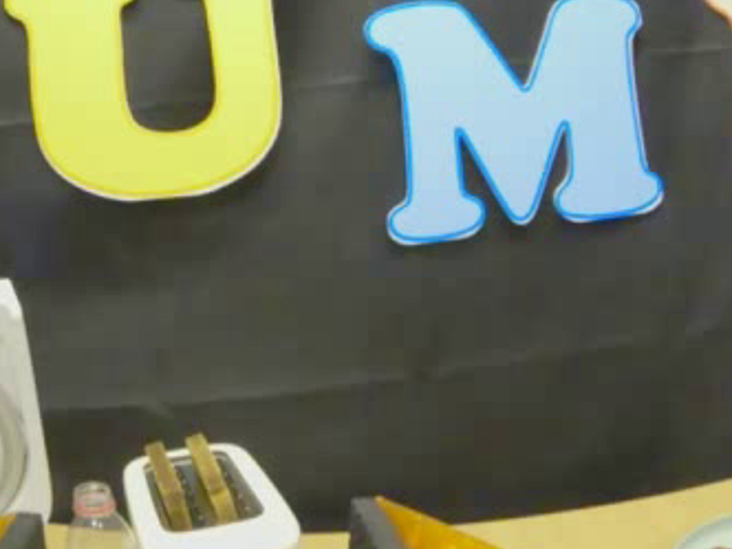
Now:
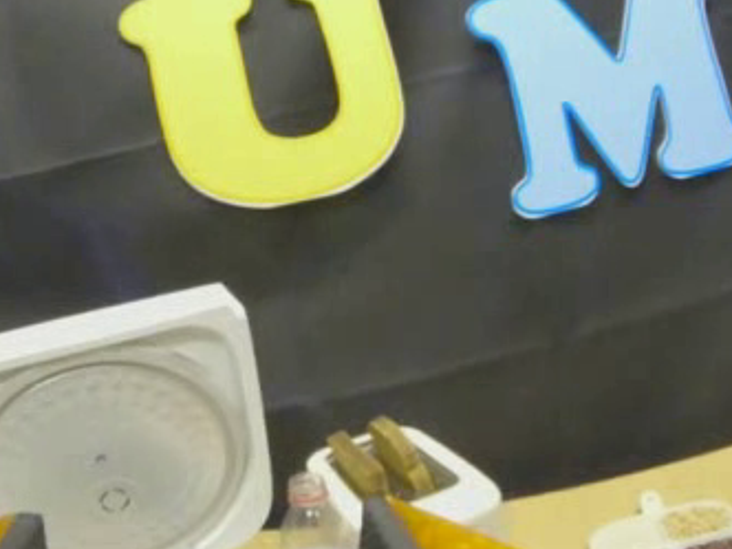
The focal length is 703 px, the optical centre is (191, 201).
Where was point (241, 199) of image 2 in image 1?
[102, 189]
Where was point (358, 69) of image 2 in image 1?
[239, 68]
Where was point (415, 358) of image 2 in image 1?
[266, 373]
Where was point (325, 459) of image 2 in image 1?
[140, 469]
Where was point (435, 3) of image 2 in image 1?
[336, 8]
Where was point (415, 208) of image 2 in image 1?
[284, 219]
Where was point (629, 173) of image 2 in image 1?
[519, 209]
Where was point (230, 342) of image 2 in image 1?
[6, 341]
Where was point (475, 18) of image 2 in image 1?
[374, 28]
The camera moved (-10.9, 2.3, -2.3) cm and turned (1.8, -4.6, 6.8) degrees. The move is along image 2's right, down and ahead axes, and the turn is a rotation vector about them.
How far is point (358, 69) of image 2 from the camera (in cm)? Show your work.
In image 1: (239, 68)
Lens distortion: too large to triangulate
Depth ≈ 88.3 cm
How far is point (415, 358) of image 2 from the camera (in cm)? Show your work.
In image 1: (266, 373)
Lens distortion: too large to triangulate
Depth ≈ 86.3 cm
